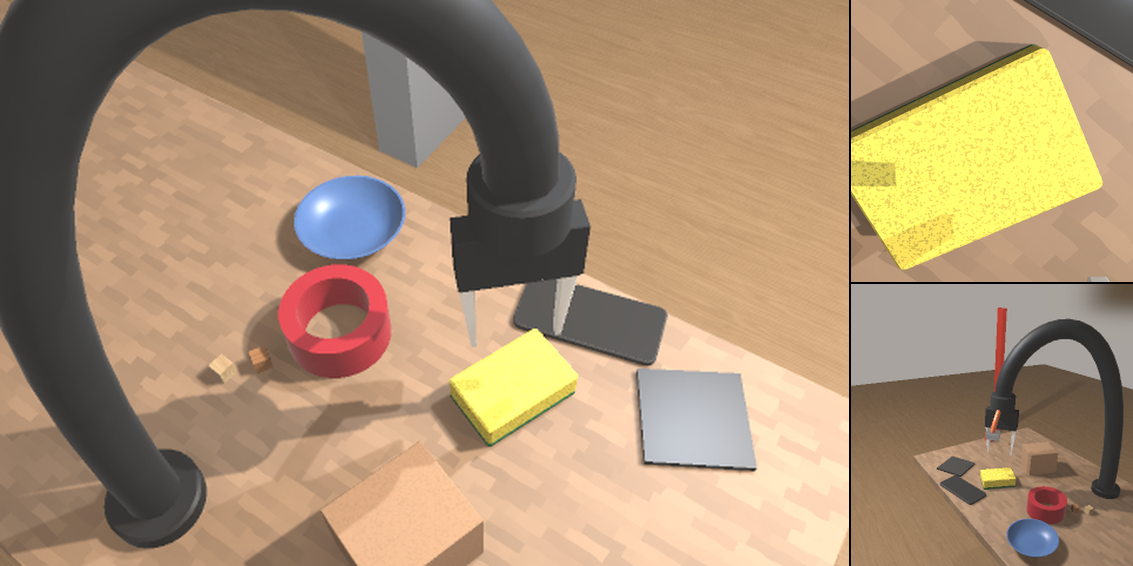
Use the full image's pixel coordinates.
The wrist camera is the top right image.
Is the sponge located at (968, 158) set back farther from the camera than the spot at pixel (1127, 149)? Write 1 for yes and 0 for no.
0
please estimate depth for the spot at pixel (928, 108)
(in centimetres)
15.9 cm
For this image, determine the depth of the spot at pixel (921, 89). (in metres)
0.191 m
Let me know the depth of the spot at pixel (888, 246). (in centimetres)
17.9 cm
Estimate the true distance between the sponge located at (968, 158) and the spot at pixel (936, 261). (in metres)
0.087 m
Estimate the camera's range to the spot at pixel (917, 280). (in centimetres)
22.6 cm
